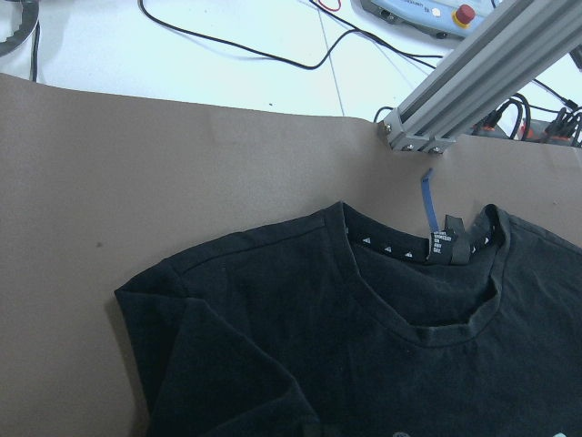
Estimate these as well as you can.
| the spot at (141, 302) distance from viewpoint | 24.3 centimetres |
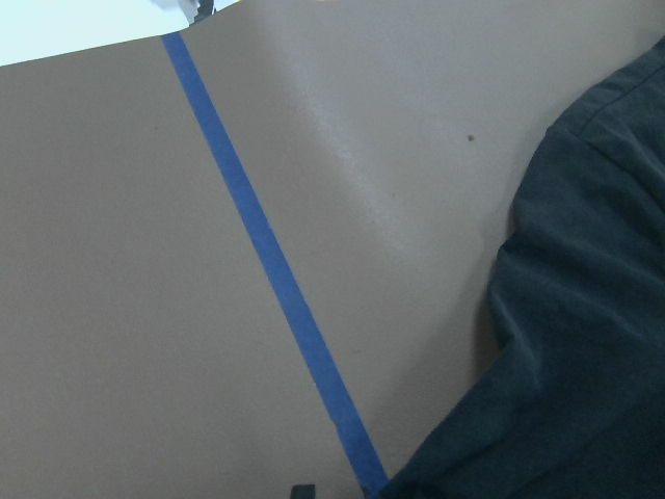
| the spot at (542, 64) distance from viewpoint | 28.6 centimetres |
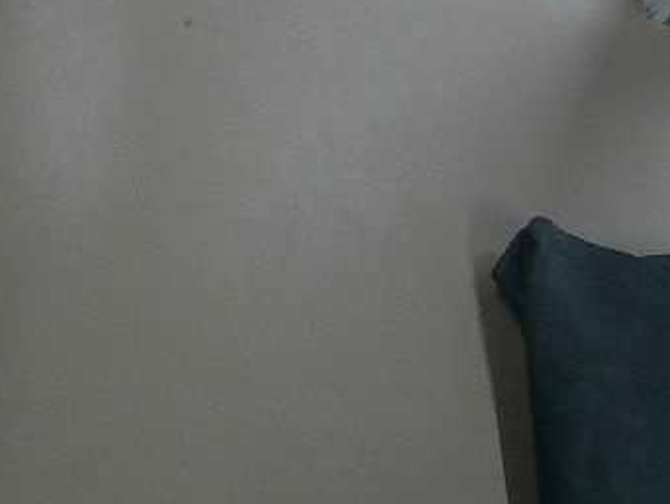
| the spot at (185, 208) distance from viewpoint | 33.0 centimetres |
